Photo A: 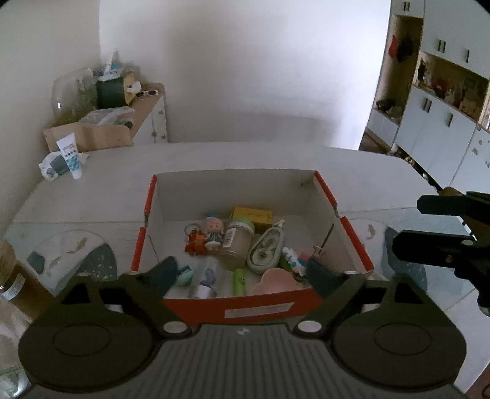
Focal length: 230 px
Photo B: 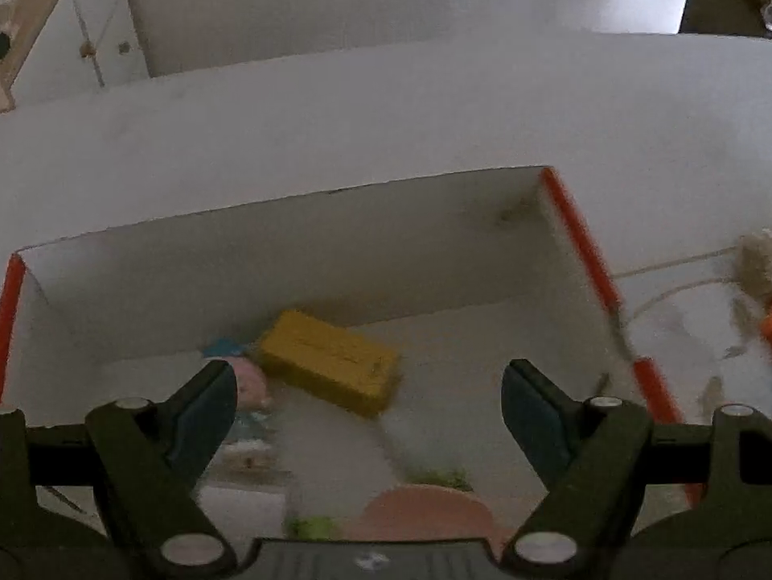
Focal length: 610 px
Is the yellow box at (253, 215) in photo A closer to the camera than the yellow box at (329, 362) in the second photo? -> No.
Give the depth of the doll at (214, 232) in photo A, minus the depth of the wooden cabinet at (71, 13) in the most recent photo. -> -36.7 centimetres.
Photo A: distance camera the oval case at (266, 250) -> ~35.4 centimetres.
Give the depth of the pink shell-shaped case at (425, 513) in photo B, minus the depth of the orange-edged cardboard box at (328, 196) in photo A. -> -8.5 centimetres.
